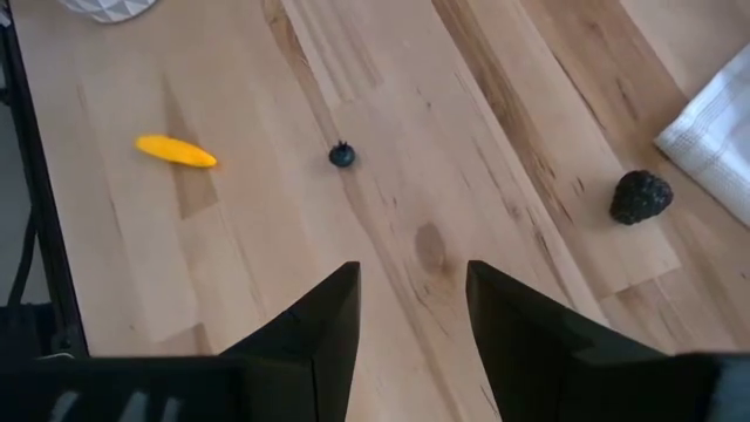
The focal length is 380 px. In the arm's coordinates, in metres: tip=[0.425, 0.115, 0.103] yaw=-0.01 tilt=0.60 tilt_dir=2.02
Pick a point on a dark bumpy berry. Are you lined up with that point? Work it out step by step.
Dark bumpy berry: at (641, 196)
Spot straight below the gripper: (456, 277)
Offset right in the picture: about 0.088 m
Offset up in the picture: about 0.038 m
Picture right, in the arm's axes = (cos(yaw), sin(yaw)) = (cos(-0.01), sin(-0.01)) = (1.000, -0.010)
Picture up, in the arm's axes = (-sin(yaw), cos(yaw)) = (0.010, 1.000)
Move = offset right * picture right + offset up * picture up = 0.088 * (1.000, -0.010) + 0.038 * (0.010, 1.000) = (0.088, 0.037) m
New position = tip + move = (0.425, 0.115) + (0.088, 0.037) = (0.513, 0.152) m
Distance to move = sqrt(0.088^2 + 0.037^2) = 0.095 m
Lined up (within 0.02 m)? 0.095 >= 0.02, so no
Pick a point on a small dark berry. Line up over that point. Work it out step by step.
Small dark berry: at (341, 155)
Spot straight below the gripper: (456, 277)
Offset right in the picture: about -0.064 m
Offset up in the picture: about 0.071 m
Picture right, in the arm's axes = (cos(yaw), sin(yaw)) = (cos(-0.01), sin(-0.01)) = (1.000, -0.010)
Picture up, in the arm's axes = (-sin(yaw), cos(yaw)) = (0.010, 1.000)
Move = offset right * picture right + offset up * picture up = -0.064 * (1.000, -0.010) + 0.071 * (0.010, 1.000) = (-0.063, 0.072) m
New position = tip + move = (0.425, 0.115) + (-0.063, 0.072) = (0.362, 0.187) m
Distance to move = sqrt((-0.063)^2 + 0.072^2) = 0.096 m
Already lined up (within 0.02 m)? 0.096 >= 0.02, so no
